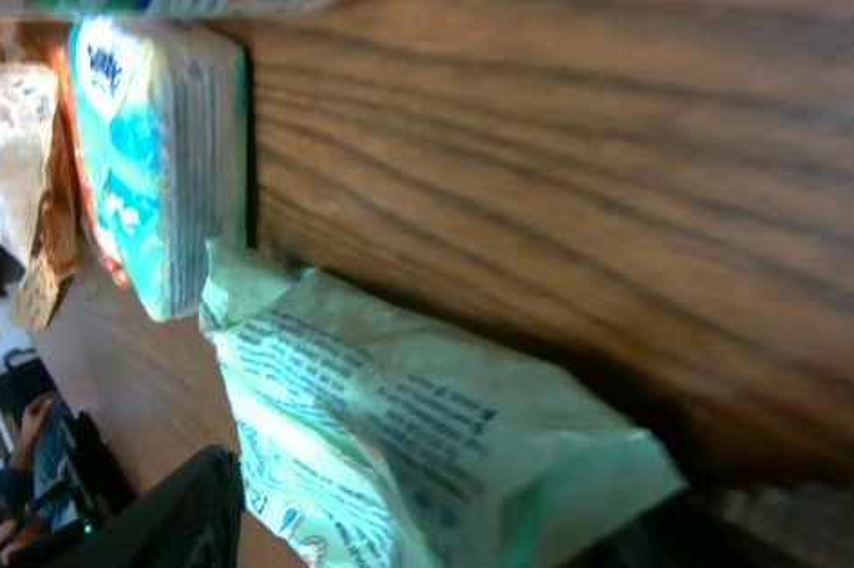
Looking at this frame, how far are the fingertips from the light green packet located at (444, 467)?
1.7 centimetres
